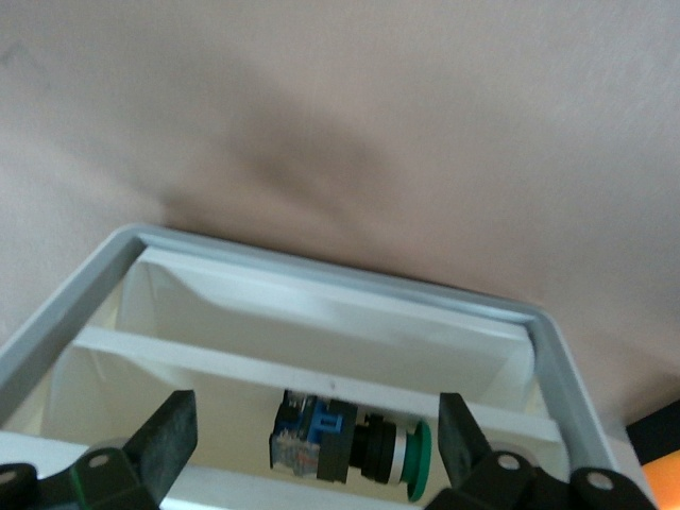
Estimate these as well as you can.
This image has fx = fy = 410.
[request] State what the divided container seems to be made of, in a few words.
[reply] hard plastic
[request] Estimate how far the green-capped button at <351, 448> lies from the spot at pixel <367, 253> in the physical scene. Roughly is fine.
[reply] 0.12 meters
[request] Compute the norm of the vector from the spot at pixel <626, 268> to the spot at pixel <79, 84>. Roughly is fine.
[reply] 0.33 meters
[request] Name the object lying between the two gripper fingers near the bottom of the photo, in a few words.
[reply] a green push button switch
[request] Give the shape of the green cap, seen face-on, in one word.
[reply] round
